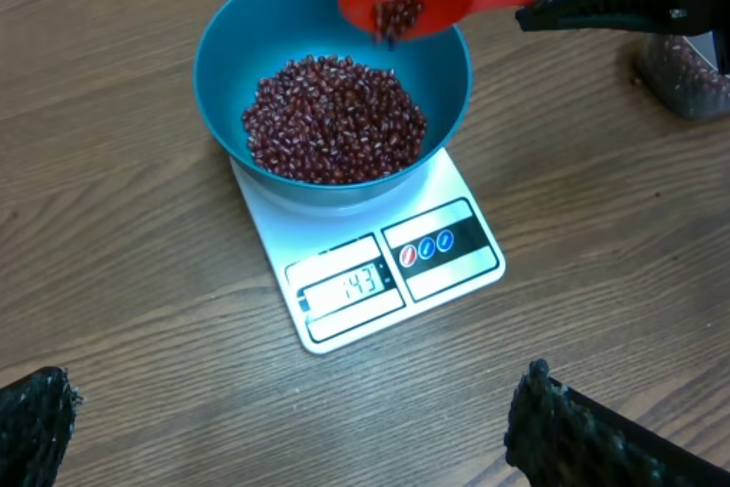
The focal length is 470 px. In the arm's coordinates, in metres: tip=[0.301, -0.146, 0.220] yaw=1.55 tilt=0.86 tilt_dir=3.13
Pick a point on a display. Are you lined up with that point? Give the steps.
Display: pixel (344, 282)
Where the gripper would land if it went straight down: (302, 417)
Offset right in the picture ≈ 0.028 m
Offset up in the picture ≈ 0.085 m
Picture right, in the arm's axes = (cos(yaw), sin(yaw)) = (cos(1.55), sin(1.55)) = (0.021, 1.000)
Picture up, in the arm's axes = (-sin(yaw), cos(yaw)) = (-1.000, 0.021)
Move = offset right × picture right + offset up × picture up = 0.028 × (0.021, 1.000) + 0.085 × (-1.000, 0.021) = (-0.084, 0.030) m
New position = tip + move = (0.301, -0.146) + (-0.084, 0.030) = (0.217, -0.116) m
Length of the move = √((-0.084)² + 0.030²) = 0.089 m
Lined up (within 0.02 m)? 0.089 ≥ 0.02, so no
